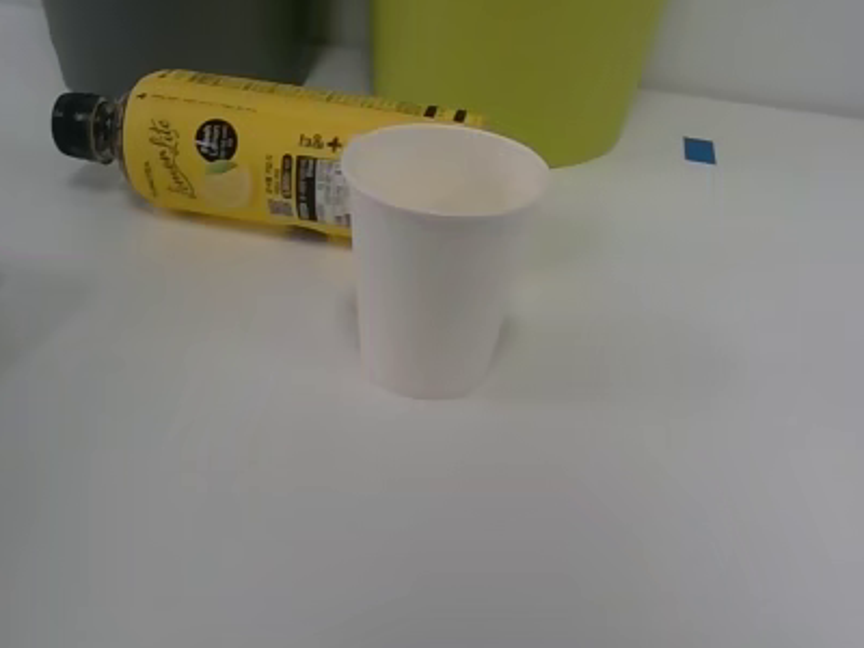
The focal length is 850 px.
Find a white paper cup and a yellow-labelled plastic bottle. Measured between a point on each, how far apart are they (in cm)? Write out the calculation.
White paper cup: pixel (439, 258), depth: about 27.6 cm
Yellow-labelled plastic bottle: pixel (247, 154), depth: about 37.4 cm
Gap across the image: about 10.5 cm
Depth gap = 37.4 - 27.6 = 9.8 cm
Distance = sqrt(gap across the image^2 + depth gap^2) = sqrt(10.5^2 + 9.8^2) = 14.4 cm
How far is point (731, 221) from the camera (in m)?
0.46
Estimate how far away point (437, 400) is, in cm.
32.5
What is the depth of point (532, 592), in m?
0.26
